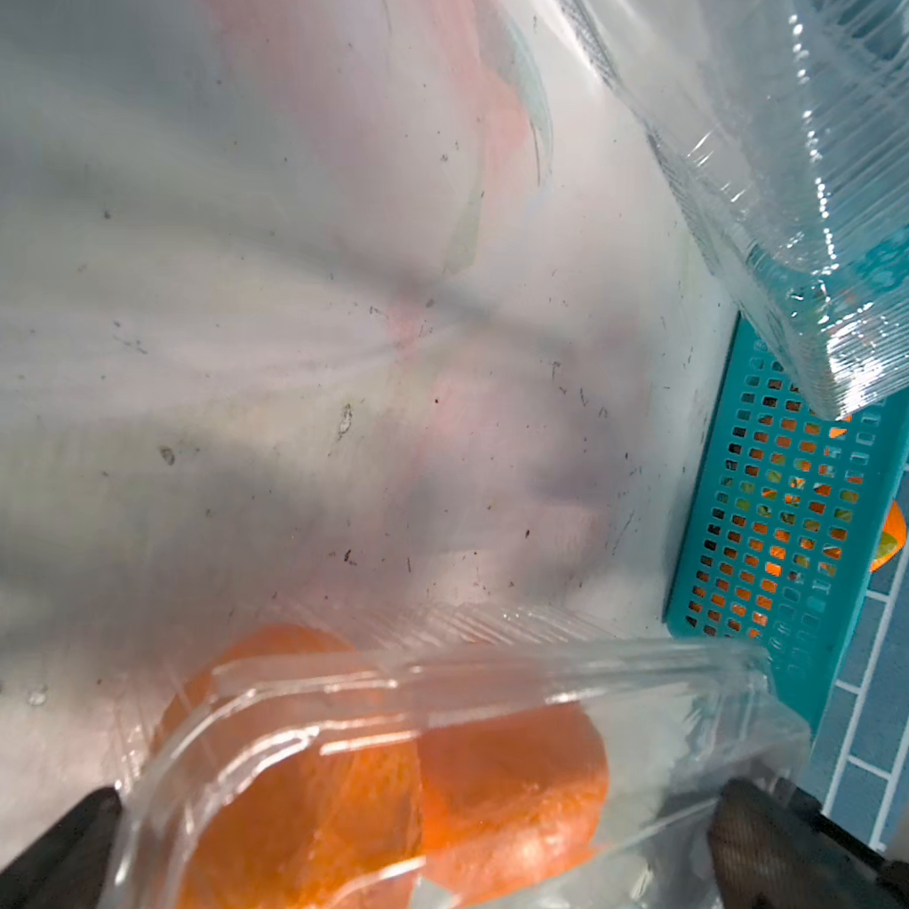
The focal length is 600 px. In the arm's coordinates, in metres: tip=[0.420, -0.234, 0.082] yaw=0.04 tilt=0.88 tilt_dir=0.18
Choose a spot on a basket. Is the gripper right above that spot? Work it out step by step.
Basket: at (798, 479)
Where the gripper would land: (201, 619)
Offset right in the picture ≈ 0.354 m
Offset up in the picture ≈ -0.069 m (measured parallel to the ground, though from here the point appears above the landing spot)
Picture right, in the arm's axes = (cos(yaw), sin(yaw)) = (cos(0.04), sin(0.04)) = (0.999, 0.040)
Picture up, in the arm's axes = (-sin(yaw), cos(yaw)) = (-0.040, 0.999)
Move = offset right · picture right + offset up · picture up = 0.354 · (0.999, 0.040) + (-0.069) · (-0.040, 0.999) = (0.356, -0.055) m
New position = tip + move = (0.420, -0.234) + (0.356, -0.055) = (0.776, -0.289) m
Length of the move = √(0.356² + (-0.055)²) = 0.360 m
Lined up (within 0.02 m)? 0.360 ≥ 0.02, so no
